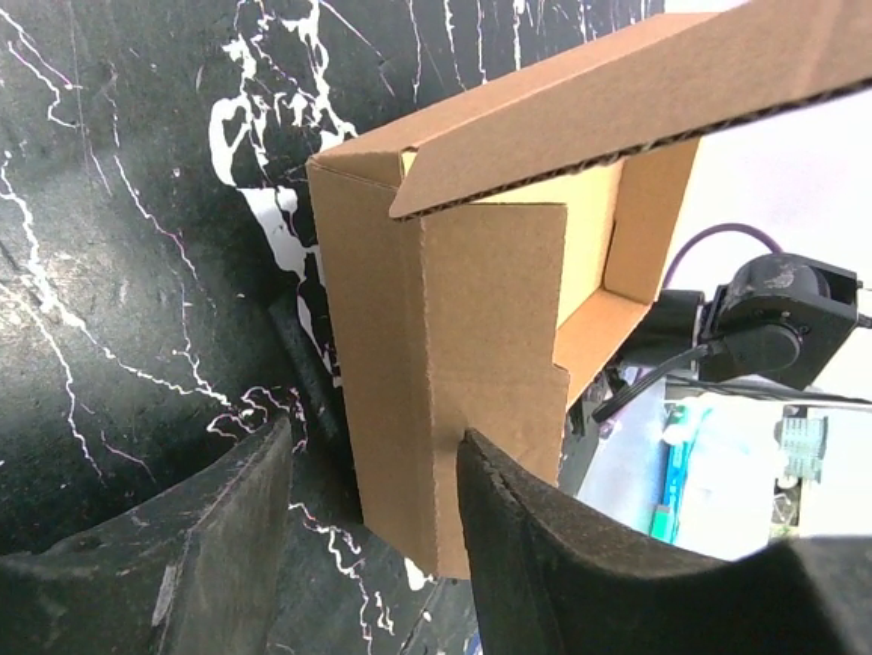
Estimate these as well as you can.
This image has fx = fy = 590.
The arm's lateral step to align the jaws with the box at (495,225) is 1.0 inches to the right.
